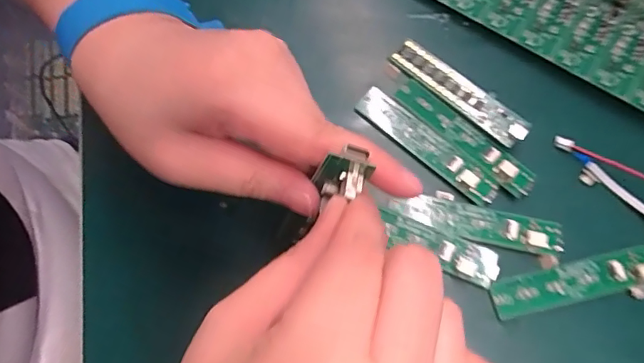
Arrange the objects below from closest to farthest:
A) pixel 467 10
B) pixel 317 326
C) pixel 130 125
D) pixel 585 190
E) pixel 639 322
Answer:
pixel 317 326 → pixel 130 125 → pixel 639 322 → pixel 585 190 → pixel 467 10

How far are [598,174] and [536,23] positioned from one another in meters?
0.090

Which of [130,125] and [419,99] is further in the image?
[419,99]

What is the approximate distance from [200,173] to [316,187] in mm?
44

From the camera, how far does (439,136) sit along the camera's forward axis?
27.5cm

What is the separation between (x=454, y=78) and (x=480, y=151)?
0.144ft

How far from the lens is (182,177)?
198mm

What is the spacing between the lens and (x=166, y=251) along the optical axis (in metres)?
0.257

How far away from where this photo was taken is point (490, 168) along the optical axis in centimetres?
26.5

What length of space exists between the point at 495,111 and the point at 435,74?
0.126 ft

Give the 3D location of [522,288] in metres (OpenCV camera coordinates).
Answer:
(0.095, 0.051, 0.246)

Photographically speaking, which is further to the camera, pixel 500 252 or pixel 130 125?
pixel 500 252

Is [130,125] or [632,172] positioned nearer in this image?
[130,125]

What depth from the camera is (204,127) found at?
18.6cm

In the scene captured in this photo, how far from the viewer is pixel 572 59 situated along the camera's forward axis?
282mm

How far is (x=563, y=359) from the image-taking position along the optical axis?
0.236 meters

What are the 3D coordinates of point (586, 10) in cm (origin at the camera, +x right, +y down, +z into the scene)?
(14.9, -9.6, 29.3)

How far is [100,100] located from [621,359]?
0.255m

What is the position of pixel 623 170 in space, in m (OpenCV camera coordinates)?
(0.150, -0.005, 0.258)

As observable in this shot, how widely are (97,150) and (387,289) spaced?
0.621ft

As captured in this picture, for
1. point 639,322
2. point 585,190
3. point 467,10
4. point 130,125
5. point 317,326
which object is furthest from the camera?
point 467,10

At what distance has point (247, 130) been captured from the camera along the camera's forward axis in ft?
0.592

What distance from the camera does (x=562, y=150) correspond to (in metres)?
0.271
